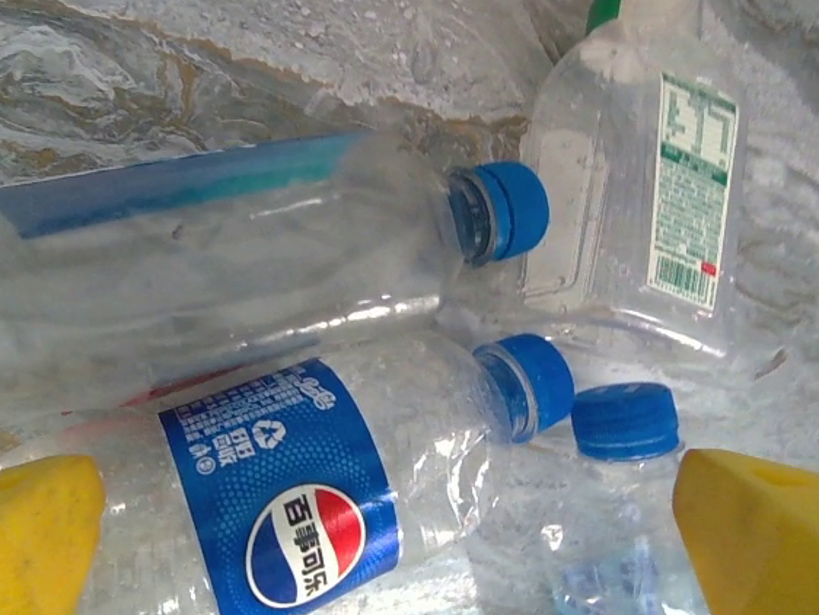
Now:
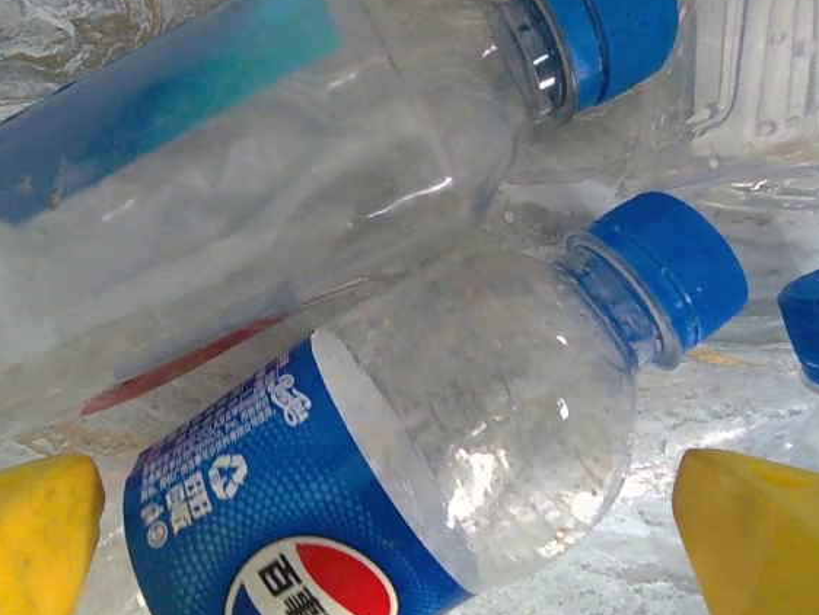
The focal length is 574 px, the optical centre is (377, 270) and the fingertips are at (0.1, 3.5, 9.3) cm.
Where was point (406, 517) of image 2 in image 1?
[390, 486]
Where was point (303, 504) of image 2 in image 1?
[326, 463]
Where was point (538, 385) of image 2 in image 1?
[466, 425]
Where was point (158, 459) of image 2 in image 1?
[193, 417]
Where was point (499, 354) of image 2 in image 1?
[447, 400]
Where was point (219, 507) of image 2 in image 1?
[261, 454]
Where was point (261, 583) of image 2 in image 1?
[284, 513]
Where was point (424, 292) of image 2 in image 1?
[400, 350]
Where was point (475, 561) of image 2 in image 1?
[422, 529]
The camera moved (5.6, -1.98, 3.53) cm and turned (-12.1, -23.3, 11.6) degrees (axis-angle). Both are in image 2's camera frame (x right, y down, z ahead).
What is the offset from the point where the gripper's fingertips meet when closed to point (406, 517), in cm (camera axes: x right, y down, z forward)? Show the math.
Match in image 1: (390, 486)
Lens distortion: small
With the camera's turn undone = (390, 486) rotated by (12.1, 23.3, -11.6) degrees = (666, 339)
Parallax in x = 666 - 406 = 260 px
Pixels from centre = 666 - 377 = 289 px
Depth = (focal length * move right - pixels from centre * move ahead) / parallax = (574 * 5.6 - 289 * 3.53) / 260 = (3214.4 - 1020.17) / 260 = 2194.23 / 260 = 8.4 cm
Right of the camera = (x - centre x) * depth / focal length = (406 - 377) * 8.4 / 574 = 0.4 cm
Down from the camera = (y - centre y) * depth / focal length = (517 - 270) * 8.4 / 574 = 3.6 cm
Offset = (right, down, depth) - fingertips = (0.4, 3.6, 8.4) - (0.1, 3.5, 9.3) = (0.3, 0.1, -0.9) cm
Between the fingers? yes
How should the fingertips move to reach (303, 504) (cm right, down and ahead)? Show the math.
Match in image 1: (326, 463)
Lens distortion: small
With the camera's turn undone = (326, 463) rotated by (12.1, 23.3, -11.6) degrees = (591, 324)
Parallax in x = 591 - 303 = 288 px
Pixels from centre = 591 - 377 = 214 px
Depth = (focal length * move right - pixels from centre * move ahead) / parallax = (574 * 5.6 - 214 * 3.53) / 288 = (3214.4 - 755.42) / 288 = 2458.98 / 288 = 8.5 cm
Right of the camera = (x - centre x) * depth / focal length = (303 - 377) * 8.5 / 574 = -1.1 cm
Down from the camera = (y - centre y) * depth / focal length = (504 - 270) * 8.5 / 574 = 3.5 cm
Offset = (right, down, depth) - fingertips = (-1.1, 3.5, 8.5) - (0.1, 3.5, 9.3) = (-1.2, 0.0, -0.8) cm
Between the fingers? yes
